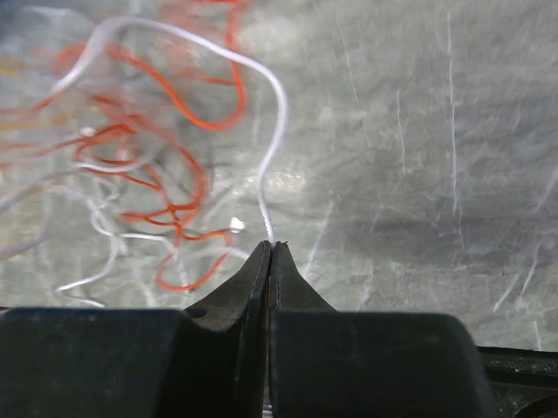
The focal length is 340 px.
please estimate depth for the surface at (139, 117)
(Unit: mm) 193 millimetres or so.
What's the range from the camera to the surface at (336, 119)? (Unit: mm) Approximately 167 millimetres.
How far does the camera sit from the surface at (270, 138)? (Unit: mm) I'd estimate 178 millimetres.
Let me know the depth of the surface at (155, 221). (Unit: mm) The surface at (155, 221) sits about 215 millimetres away.
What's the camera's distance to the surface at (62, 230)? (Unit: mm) It's 238 millimetres away.
